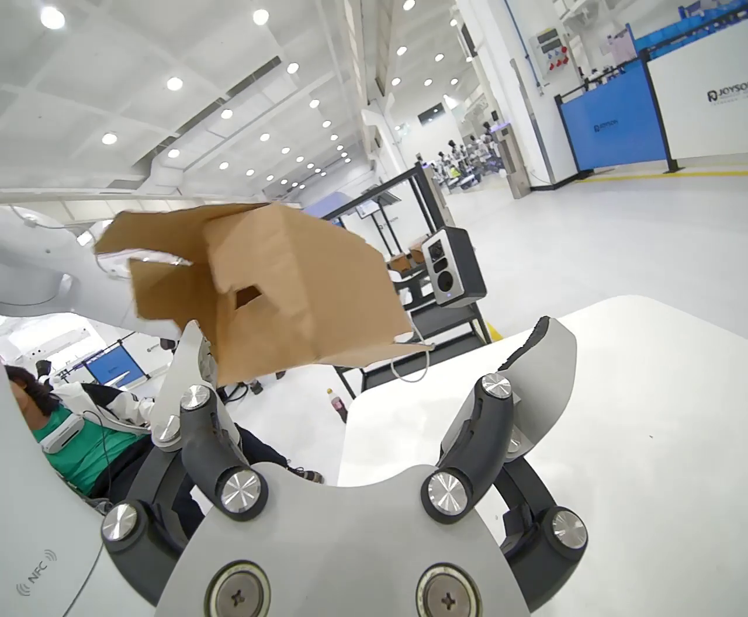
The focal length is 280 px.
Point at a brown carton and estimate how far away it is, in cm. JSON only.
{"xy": [281, 288], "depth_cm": 13.0}
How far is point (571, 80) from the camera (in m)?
3.082
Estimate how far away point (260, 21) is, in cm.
310.4
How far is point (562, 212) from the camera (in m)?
3.015
